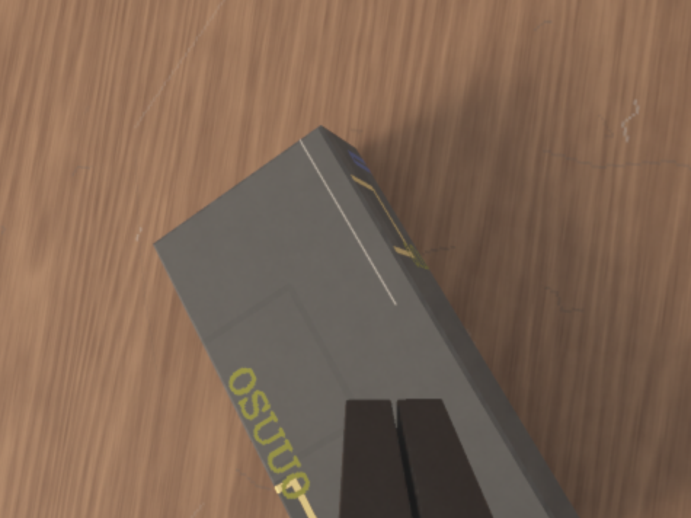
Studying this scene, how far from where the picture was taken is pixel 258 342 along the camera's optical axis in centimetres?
16.5

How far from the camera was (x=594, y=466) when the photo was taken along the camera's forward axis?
0.166 metres

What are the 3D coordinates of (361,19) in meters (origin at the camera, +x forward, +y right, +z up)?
(0.190, 0.004, 0.056)

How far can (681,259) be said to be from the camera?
16.4 centimetres

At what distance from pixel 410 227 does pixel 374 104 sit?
0.099 feet

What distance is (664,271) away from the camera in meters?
0.165

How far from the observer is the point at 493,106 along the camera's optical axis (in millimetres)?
179

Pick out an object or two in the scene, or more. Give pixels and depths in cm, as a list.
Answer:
- box [339,328]: 16.0 cm

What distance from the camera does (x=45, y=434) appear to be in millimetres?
209

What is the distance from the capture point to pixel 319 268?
16.2 cm

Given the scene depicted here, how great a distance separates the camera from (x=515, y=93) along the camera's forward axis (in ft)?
0.582

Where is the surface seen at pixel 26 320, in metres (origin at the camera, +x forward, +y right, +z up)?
(0.214, -0.084, -0.016)

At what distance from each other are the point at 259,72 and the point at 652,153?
0.302ft
